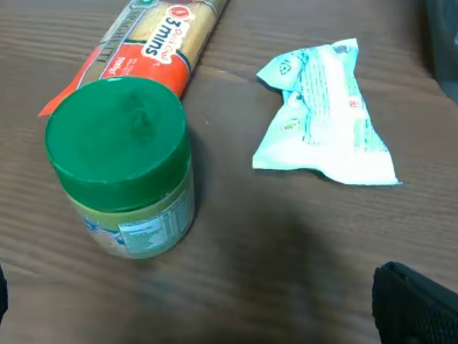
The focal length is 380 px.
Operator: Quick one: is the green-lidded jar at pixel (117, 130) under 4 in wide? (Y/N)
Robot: Y
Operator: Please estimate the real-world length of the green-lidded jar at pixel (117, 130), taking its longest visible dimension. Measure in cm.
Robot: 9.5
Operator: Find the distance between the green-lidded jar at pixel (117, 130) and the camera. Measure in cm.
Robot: 17.1
